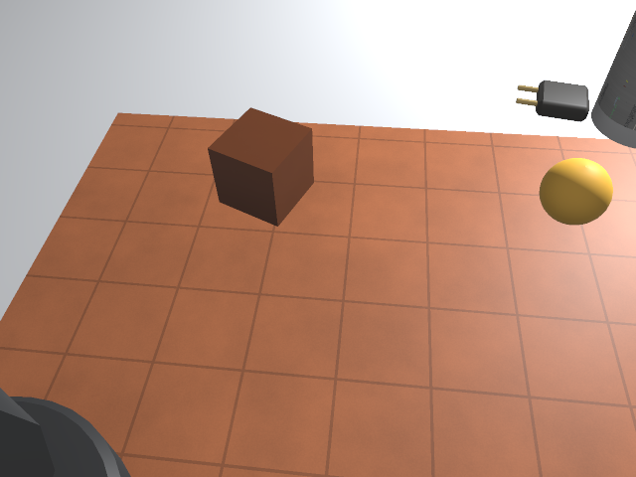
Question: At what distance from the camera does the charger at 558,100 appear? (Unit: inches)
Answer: 17.0

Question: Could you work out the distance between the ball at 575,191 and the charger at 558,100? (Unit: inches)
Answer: 5.1

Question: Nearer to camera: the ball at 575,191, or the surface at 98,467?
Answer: surface at 98,467

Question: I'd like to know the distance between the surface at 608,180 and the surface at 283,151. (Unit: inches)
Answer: 7.9

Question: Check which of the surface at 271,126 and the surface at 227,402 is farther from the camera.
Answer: surface at 271,126

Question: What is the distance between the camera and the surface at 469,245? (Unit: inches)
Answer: 13.9

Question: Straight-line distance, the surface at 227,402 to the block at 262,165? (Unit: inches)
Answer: 5.5

